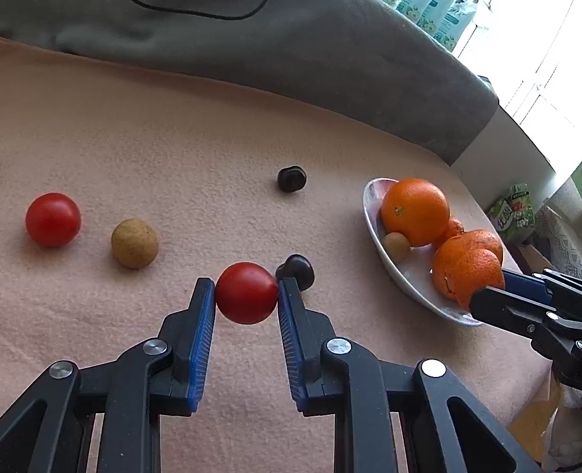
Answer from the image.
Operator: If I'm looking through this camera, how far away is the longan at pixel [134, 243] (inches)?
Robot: Depth: 6 in.
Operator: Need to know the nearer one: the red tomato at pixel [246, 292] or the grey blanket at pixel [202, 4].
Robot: the red tomato
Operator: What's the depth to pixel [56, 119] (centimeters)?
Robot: Close to 19 cm.
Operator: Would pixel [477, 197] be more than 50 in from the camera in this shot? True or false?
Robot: False.
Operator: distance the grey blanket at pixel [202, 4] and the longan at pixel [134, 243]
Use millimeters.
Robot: Estimated: 261 mm.
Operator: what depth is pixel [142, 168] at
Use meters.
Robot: The depth is 0.21 m.
